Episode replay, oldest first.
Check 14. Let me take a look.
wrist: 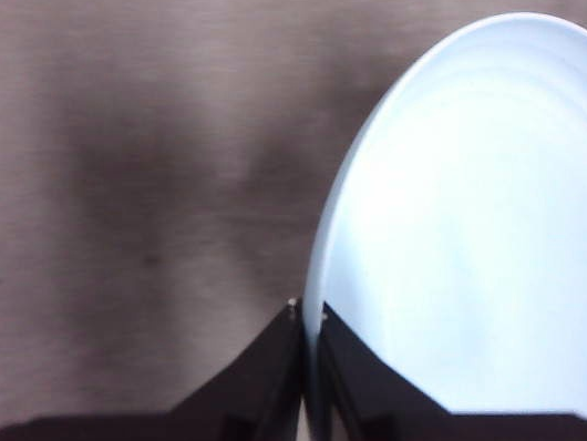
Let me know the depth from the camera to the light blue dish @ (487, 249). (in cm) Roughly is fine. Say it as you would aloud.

Nineteen centimetres.

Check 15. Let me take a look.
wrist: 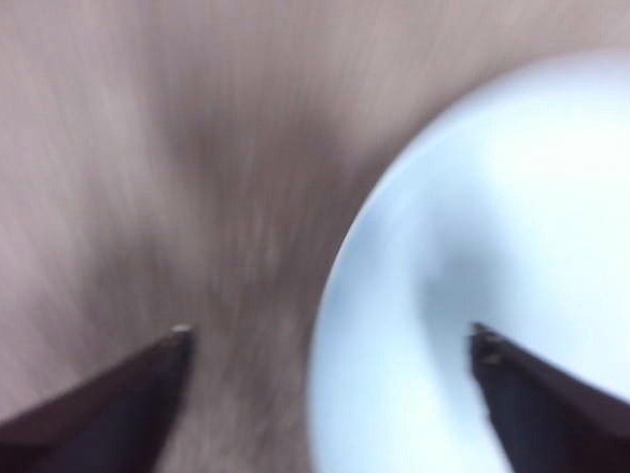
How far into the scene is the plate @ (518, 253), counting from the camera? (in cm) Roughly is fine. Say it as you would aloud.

Nineteen centimetres.

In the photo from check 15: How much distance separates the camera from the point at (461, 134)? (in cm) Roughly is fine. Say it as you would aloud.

Eighteen centimetres.

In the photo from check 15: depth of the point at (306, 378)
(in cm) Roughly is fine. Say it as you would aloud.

Eighteen centimetres.

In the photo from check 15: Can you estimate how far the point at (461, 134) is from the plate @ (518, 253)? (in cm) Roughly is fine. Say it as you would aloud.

Five centimetres.

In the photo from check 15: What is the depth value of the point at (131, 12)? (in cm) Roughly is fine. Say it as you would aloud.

Twenty-one centimetres.

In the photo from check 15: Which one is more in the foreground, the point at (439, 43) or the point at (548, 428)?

The point at (548, 428).

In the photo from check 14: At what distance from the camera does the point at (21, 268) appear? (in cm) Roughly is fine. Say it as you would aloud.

Twenty-five centimetres.

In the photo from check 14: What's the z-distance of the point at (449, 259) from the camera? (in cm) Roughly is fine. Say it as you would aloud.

Eighteen centimetres.

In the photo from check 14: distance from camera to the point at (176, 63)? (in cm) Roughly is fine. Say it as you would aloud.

Thirty centimetres.

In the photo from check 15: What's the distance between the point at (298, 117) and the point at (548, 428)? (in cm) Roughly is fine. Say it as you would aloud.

Fifteen centimetres.

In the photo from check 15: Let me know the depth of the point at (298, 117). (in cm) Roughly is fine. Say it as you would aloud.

Twenty centimetres.

